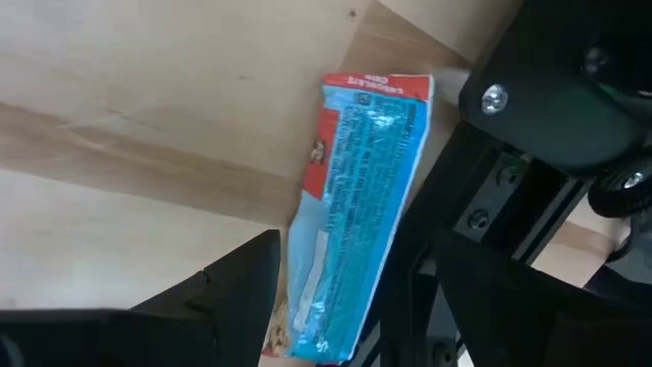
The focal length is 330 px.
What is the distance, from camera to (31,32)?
0.283 feet

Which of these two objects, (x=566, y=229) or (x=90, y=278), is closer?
(x=90, y=278)

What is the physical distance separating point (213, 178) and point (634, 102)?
15.6 centimetres

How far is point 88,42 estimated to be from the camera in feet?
0.297

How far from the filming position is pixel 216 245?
0.133m

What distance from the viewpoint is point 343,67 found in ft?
0.377

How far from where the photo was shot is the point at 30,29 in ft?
0.282

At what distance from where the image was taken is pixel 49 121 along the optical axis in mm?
97

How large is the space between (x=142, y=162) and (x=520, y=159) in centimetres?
13.6

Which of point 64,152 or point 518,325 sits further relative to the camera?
point 64,152

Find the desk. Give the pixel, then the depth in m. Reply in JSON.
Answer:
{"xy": [153, 92], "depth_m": 0.101}

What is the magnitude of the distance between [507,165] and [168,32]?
0.123m

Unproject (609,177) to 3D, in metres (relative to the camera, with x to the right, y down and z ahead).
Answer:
(0.117, -0.003, 0.136)

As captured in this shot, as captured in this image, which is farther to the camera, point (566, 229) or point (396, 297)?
point (566, 229)

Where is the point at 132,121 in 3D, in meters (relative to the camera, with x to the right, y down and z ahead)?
(-0.061, -0.020, 0.103)

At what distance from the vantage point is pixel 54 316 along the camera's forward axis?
0.114 feet

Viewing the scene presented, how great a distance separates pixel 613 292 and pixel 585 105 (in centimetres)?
19.7

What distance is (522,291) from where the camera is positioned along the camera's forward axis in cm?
6.6
